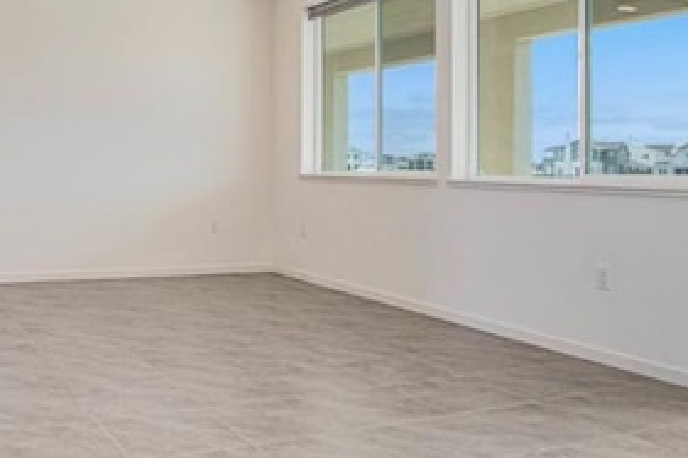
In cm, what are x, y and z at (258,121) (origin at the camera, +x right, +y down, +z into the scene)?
(-83, -103, 752)

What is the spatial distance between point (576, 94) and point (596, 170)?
448 millimetres

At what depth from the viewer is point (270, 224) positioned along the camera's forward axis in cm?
764

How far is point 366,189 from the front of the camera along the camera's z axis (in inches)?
246

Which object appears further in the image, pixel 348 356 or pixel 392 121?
pixel 392 121

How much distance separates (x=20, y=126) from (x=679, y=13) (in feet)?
16.0

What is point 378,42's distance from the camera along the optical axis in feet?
21.0

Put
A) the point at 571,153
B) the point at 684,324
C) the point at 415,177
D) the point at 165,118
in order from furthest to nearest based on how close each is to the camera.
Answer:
the point at 165,118
the point at 415,177
the point at 571,153
the point at 684,324

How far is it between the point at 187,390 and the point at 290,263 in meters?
3.83

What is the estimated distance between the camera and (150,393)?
11.5ft

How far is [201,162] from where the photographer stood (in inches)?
285

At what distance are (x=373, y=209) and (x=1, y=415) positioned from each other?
355 centimetres

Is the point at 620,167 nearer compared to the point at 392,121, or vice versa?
the point at 620,167

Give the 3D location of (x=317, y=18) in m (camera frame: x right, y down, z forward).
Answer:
(-0.25, -1.87, 7.03)

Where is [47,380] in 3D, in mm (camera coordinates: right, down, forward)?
(-1374, 702, 3620)

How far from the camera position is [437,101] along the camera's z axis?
541cm

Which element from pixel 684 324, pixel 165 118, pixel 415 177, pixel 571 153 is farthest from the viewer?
pixel 165 118

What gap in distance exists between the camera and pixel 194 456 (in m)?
2.77

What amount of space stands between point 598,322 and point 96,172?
4.26 meters

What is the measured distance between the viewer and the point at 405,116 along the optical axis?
6.11 m

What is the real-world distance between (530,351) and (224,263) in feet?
11.5

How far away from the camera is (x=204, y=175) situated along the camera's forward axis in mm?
7271

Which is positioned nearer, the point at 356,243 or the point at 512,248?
the point at 512,248
